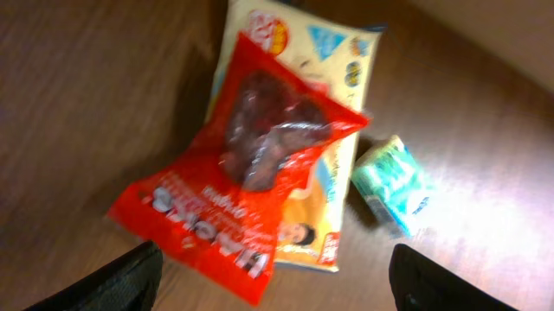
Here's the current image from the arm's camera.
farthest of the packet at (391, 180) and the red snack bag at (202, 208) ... the packet
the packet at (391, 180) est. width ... 6 centimetres
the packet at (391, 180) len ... 9 centimetres
